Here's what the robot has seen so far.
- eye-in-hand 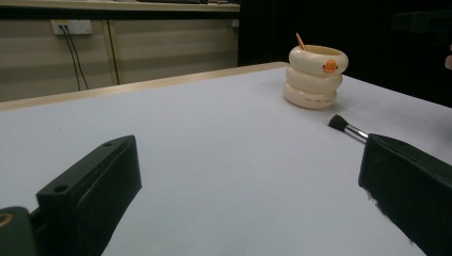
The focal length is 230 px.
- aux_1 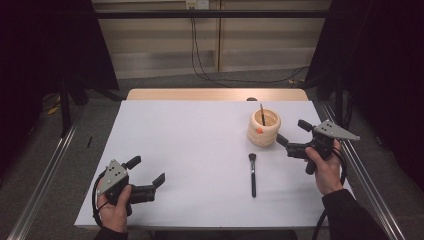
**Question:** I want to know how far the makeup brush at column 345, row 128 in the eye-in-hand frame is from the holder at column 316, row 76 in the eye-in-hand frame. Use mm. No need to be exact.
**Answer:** ~101 mm

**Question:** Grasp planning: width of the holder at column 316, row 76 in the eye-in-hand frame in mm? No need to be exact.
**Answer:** ~97 mm

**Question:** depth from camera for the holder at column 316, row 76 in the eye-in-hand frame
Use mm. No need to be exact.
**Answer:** ~395 mm

